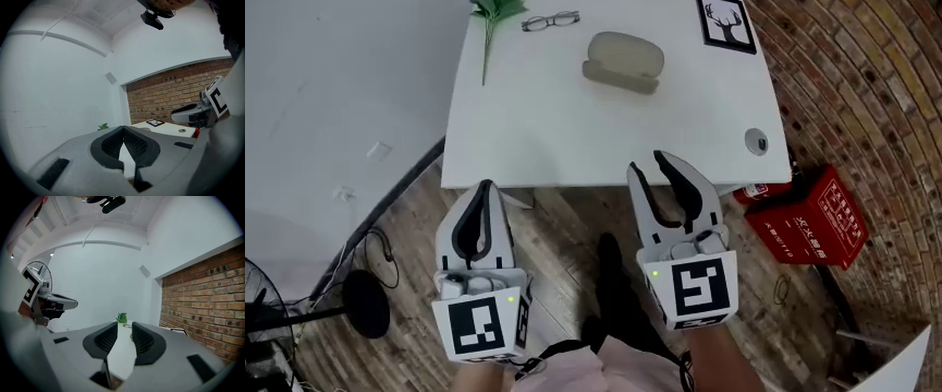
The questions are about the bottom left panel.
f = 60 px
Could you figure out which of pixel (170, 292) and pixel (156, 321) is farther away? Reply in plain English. Pixel (156, 321), I'd say.
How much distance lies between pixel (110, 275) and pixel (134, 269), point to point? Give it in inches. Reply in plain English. About 17.4 inches, straight-line.
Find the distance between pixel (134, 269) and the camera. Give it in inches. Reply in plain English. I'd say 40.4 inches.
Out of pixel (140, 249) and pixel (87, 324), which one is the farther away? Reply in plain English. It would be pixel (140, 249).
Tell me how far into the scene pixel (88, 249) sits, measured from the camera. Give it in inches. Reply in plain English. Pixel (88, 249) sits about 35.8 inches away.
